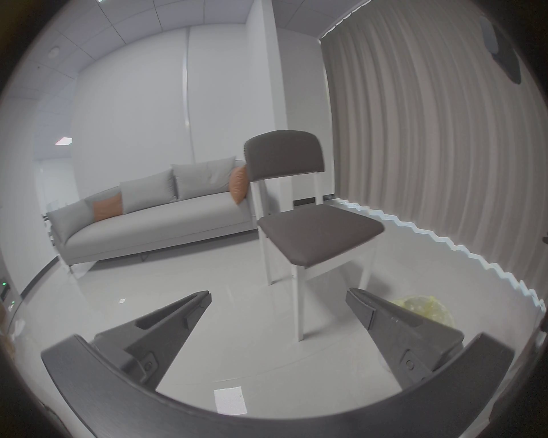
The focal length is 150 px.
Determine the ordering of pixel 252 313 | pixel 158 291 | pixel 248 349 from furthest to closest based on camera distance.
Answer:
pixel 158 291 > pixel 252 313 > pixel 248 349

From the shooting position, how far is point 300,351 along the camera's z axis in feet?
1.522

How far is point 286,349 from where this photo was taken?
480mm

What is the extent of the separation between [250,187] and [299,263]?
3.104 feet

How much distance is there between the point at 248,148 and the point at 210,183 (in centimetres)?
109.1

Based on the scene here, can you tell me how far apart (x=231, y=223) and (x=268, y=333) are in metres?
0.867

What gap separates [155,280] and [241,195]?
945 mm

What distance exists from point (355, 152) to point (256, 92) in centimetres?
145.1

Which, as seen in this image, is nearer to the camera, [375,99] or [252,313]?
[252,313]

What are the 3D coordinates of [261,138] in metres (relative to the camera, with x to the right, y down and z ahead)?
(-0.057, -0.350, 0.580)

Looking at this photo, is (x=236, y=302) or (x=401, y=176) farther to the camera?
(x=401, y=176)

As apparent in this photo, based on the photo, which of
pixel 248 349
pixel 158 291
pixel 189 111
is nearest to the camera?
pixel 248 349

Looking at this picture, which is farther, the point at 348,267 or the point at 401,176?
the point at 401,176

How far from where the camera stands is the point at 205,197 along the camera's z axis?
4.480ft

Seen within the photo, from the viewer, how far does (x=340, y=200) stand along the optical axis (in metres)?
2.297

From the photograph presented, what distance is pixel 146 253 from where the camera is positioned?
4.035ft

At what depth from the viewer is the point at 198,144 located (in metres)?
1.578

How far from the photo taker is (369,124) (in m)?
1.440

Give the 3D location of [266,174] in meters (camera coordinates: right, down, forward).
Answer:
(-0.037, -0.197, 0.619)

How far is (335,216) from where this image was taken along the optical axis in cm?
55.9

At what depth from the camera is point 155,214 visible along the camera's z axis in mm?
1036

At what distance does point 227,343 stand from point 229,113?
2183 millimetres

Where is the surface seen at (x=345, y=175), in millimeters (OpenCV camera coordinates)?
(1064, -681, 2072)
